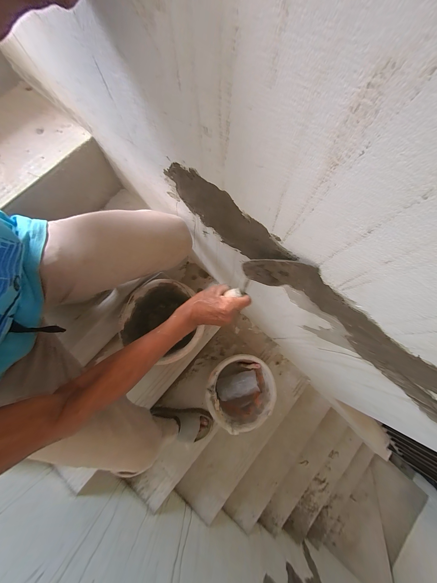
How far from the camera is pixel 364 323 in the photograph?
0.958 ft

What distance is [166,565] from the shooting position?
0.654 m

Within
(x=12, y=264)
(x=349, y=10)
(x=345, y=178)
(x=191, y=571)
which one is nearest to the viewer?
(x=349, y=10)

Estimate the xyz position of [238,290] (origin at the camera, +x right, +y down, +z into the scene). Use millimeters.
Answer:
(38, -2, 368)

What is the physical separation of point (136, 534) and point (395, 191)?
1172 millimetres

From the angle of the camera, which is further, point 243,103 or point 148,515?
point 148,515

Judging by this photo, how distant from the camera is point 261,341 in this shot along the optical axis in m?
0.892

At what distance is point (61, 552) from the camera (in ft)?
1.569

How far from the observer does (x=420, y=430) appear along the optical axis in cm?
46.9

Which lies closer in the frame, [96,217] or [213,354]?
[96,217]

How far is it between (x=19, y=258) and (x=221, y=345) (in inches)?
29.91

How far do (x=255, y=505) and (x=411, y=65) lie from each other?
153.9cm

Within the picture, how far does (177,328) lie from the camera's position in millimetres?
356

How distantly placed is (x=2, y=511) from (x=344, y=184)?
3.083ft

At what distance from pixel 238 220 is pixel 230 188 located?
0.058 m

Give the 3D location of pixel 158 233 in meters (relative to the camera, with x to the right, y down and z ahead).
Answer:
(-0.133, -0.128, 0.421)

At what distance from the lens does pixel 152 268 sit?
45.1cm

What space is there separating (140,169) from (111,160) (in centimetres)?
17.0

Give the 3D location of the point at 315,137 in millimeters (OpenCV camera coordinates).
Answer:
(75, -120, 148)

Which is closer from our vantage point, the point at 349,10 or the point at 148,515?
the point at 349,10

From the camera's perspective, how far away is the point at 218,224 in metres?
0.379

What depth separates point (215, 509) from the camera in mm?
853

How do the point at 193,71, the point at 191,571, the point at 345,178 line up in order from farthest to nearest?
the point at 191,571, the point at 193,71, the point at 345,178
